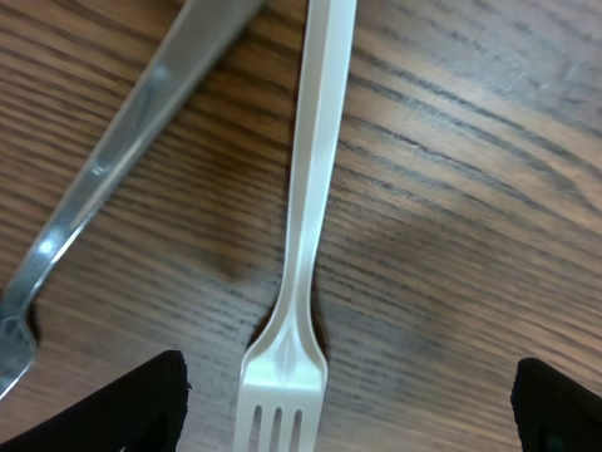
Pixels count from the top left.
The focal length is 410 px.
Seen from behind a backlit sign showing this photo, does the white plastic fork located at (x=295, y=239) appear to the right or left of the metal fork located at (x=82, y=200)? Left.
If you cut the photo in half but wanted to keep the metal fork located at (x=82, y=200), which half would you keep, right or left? Left.
